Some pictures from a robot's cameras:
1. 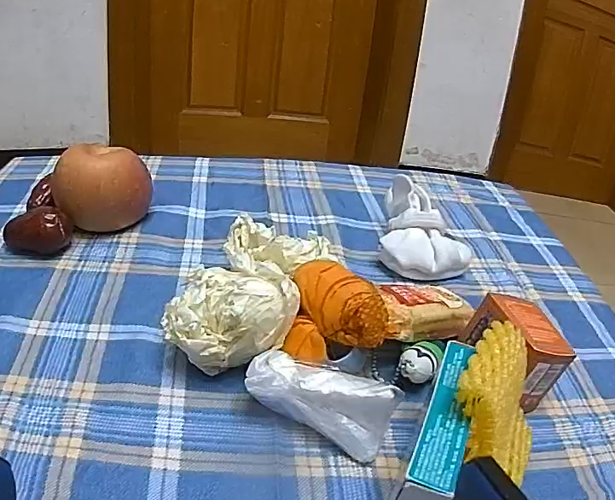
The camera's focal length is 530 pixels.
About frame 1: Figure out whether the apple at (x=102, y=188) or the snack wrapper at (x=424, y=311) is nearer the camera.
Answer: the snack wrapper
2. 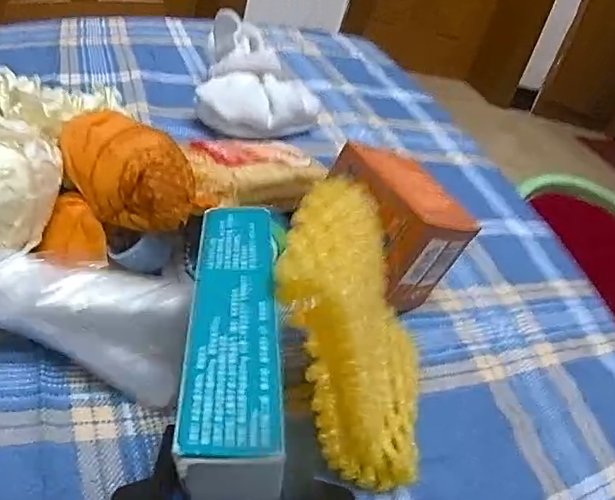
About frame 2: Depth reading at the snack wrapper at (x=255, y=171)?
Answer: 20.0 cm
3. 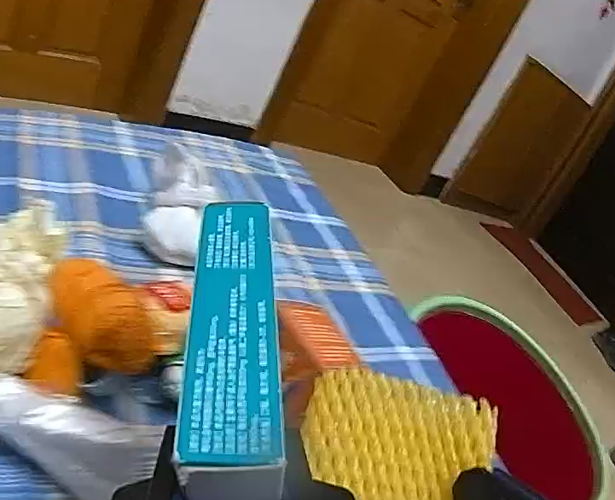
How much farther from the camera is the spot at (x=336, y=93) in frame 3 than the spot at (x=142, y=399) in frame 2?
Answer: 204.5 cm
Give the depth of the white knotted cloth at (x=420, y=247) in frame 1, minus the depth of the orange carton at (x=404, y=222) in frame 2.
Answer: 18.6 cm
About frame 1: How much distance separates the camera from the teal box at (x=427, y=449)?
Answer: 18.4 cm
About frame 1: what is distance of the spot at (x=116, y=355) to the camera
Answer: 26.7 cm
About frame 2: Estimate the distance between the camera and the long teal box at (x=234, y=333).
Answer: 10.8 cm
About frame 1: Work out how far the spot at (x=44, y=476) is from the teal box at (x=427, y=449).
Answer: 16.3 cm
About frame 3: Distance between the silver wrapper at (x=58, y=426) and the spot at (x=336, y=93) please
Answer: 216.5 cm
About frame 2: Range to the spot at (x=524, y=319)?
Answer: 23.3 cm
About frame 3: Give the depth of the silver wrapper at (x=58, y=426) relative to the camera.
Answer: 16.5 cm
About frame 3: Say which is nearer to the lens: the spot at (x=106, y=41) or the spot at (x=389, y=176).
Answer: the spot at (x=106, y=41)
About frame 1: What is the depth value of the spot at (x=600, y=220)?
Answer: 205.0 cm
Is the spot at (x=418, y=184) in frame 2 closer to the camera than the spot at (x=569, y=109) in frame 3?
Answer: yep
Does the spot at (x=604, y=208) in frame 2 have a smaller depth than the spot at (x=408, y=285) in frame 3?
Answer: yep
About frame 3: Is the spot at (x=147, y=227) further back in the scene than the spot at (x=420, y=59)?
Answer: nope
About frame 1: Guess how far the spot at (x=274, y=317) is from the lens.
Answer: 24.8 cm
